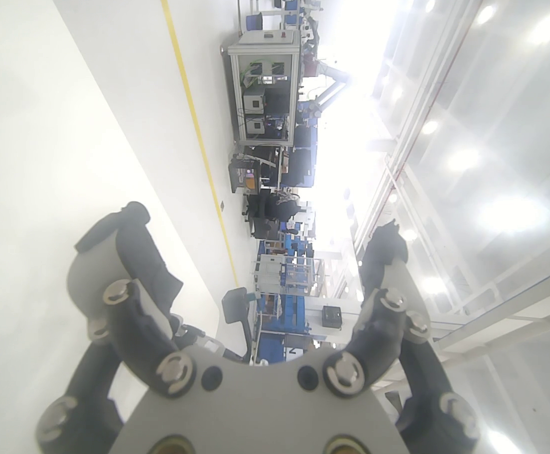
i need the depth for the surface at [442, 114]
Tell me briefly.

Approximately 4.85 m.

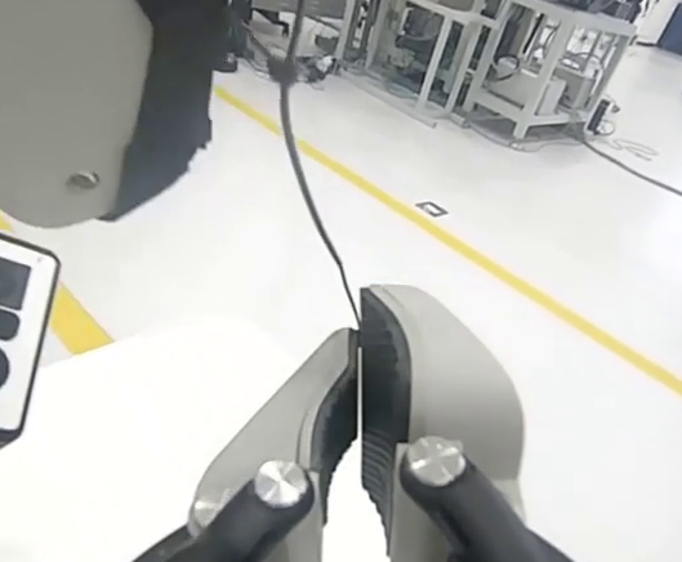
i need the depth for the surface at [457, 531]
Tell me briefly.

Approximately 0.08 m.

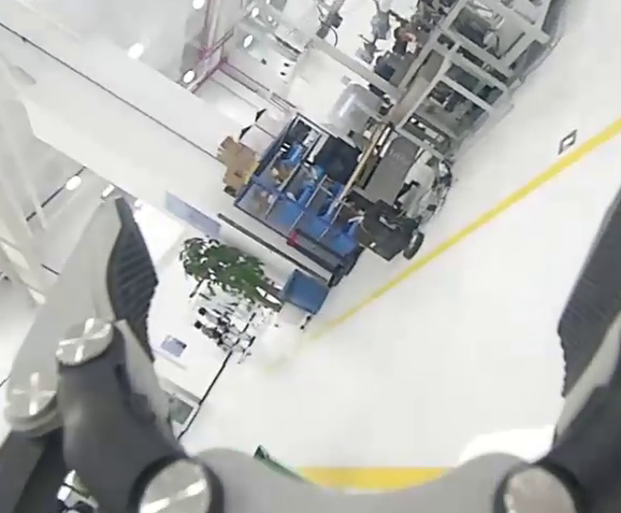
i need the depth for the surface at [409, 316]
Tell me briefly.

Approximately 3.23 m.

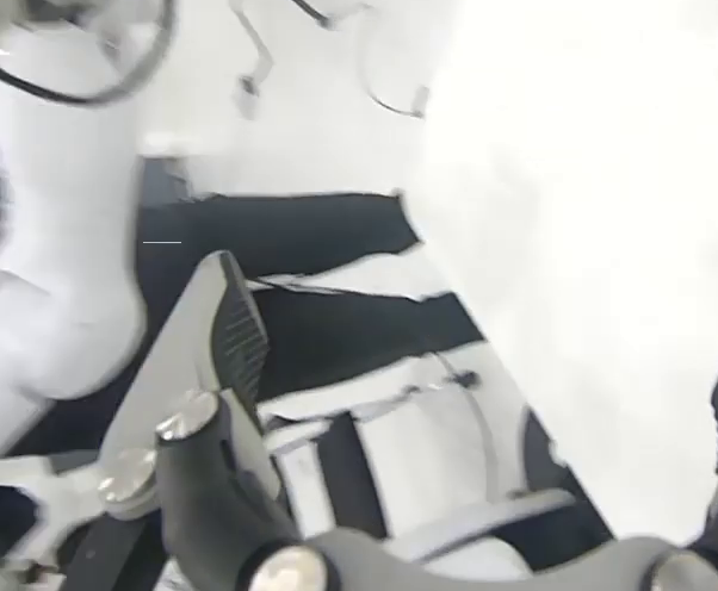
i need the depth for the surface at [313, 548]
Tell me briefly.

Approximately 0.07 m.

